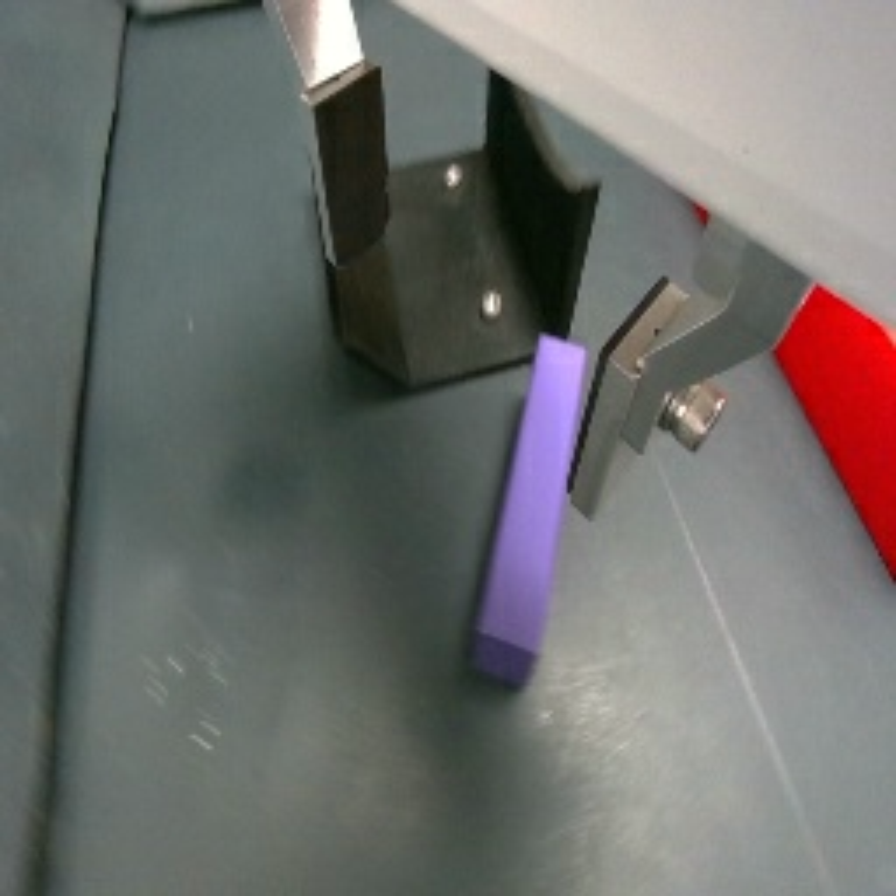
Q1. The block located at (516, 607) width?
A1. approx. 2.1 cm

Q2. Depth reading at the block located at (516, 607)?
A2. approx. 18.1 cm

